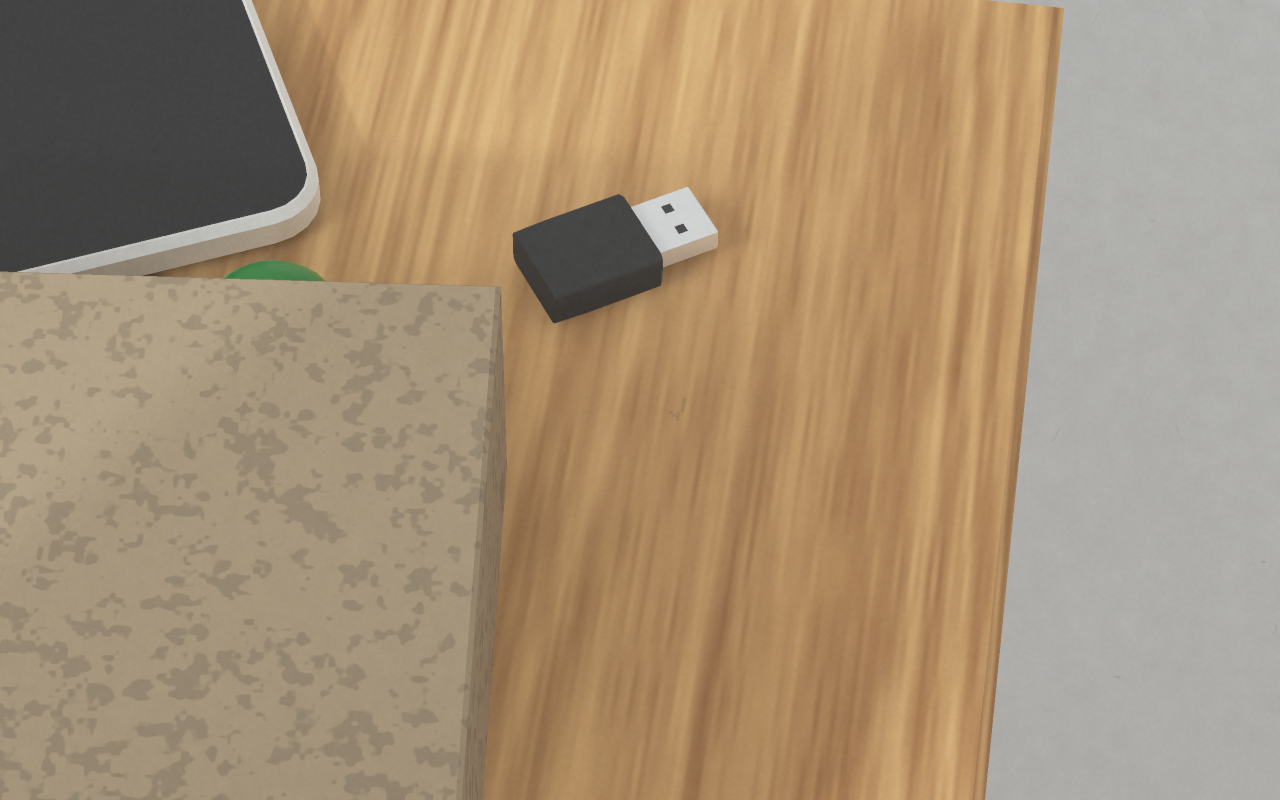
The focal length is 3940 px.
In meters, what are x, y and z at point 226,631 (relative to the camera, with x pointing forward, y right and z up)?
(0.583, -0.061, -0.034)

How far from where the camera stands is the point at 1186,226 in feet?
5.717

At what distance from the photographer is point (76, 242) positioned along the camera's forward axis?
68.4 cm

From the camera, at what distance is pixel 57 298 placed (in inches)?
24.58

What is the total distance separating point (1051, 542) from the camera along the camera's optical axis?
163.0 cm

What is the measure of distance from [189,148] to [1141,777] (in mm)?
922

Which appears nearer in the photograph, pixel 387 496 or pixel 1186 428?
pixel 387 496

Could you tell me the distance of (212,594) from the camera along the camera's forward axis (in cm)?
58.7

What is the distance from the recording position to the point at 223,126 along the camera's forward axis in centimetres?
70.2

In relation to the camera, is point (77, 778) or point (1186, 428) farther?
point (1186, 428)

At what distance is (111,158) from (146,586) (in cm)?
13.1

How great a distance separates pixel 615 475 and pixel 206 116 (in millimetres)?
105

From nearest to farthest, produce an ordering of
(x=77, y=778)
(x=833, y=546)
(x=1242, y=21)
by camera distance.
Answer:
1. (x=77, y=778)
2. (x=833, y=546)
3. (x=1242, y=21)

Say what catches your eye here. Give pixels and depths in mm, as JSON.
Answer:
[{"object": "USB stick", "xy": [609, 250], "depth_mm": 684}]

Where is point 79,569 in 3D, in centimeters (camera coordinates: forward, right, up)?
(59.0, -8.4, -2.5)

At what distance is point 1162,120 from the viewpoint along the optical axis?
5.852 feet

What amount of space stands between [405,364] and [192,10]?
0.132 metres

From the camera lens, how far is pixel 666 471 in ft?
2.176
